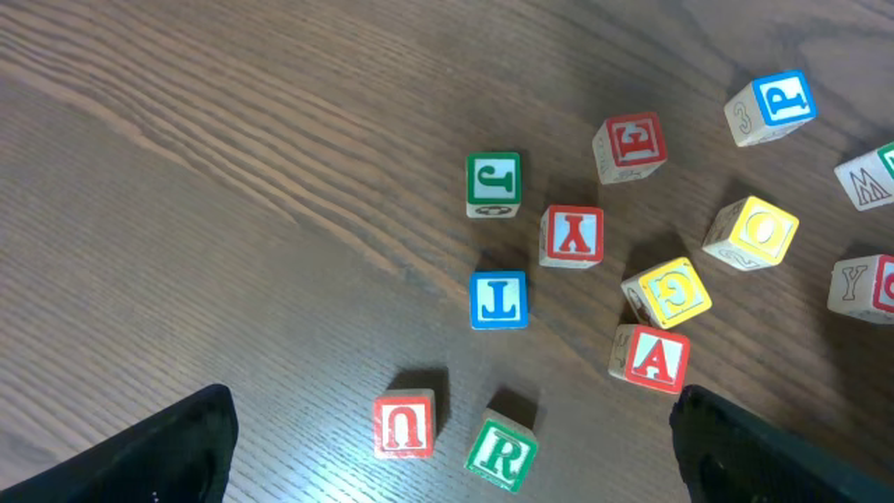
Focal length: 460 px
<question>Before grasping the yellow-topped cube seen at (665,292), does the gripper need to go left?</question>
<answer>no</answer>
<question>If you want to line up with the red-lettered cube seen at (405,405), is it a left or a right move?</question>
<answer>The red-lettered cube seen at (405,405)? left.</answer>
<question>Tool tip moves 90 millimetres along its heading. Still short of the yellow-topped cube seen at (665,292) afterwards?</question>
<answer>yes</answer>
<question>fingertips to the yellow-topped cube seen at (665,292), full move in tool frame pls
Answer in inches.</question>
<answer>The gripper should go 4.5 inches right, 2.1 inches down and 5.3 inches forward.</answer>
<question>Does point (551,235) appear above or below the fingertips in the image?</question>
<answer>Point (551,235) appears above the fingertips in the image.</answer>
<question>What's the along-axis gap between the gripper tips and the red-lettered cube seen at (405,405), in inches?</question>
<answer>Around 4.2 inches forward.</answer>
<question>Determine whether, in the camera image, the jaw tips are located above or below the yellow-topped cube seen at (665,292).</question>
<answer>In the camera image, the jaw tips are below the yellow-topped cube seen at (665,292).</answer>
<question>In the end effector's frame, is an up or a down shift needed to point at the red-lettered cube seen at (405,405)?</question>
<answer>In the gripper's frame, pointing straight at the red-lettered cube seen at (405,405) requires the gripper to move down.</answer>
